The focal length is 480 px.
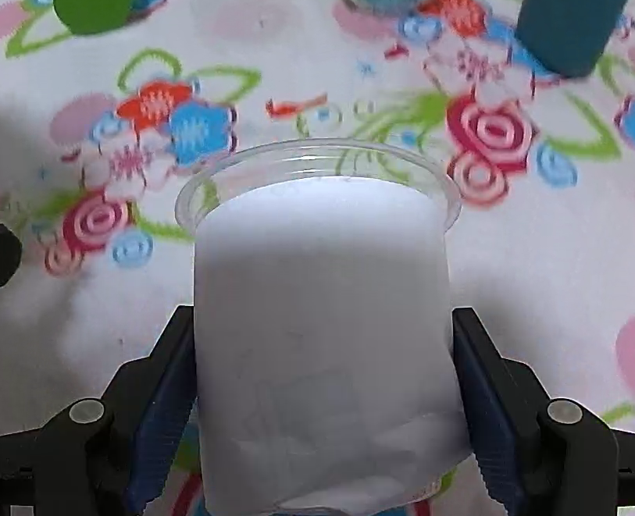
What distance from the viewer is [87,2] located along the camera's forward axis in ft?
0.737

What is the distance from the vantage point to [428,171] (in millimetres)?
195

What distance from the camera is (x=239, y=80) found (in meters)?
0.225

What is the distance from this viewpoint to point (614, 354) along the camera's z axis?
15.7 cm

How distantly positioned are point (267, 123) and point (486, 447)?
0.552 ft

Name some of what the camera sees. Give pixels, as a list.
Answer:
- white-sleeved clear cup (321, 326)

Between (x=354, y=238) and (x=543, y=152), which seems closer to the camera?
(x=354, y=238)

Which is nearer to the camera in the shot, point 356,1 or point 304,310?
point 304,310

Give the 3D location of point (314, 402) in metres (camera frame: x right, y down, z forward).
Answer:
(-0.001, 0.026, 0.083)

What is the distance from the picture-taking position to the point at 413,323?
3.59 inches

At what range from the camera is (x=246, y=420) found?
0.085 metres

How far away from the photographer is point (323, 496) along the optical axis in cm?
7.8

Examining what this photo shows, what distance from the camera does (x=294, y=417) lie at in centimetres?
8.3

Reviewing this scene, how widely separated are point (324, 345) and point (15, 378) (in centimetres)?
11.8

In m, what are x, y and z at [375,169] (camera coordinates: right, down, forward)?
(0.024, -0.036, 0.192)

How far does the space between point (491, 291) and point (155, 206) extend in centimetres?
13.2

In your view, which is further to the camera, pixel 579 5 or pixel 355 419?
pixel 579 5

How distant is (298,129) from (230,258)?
125mm
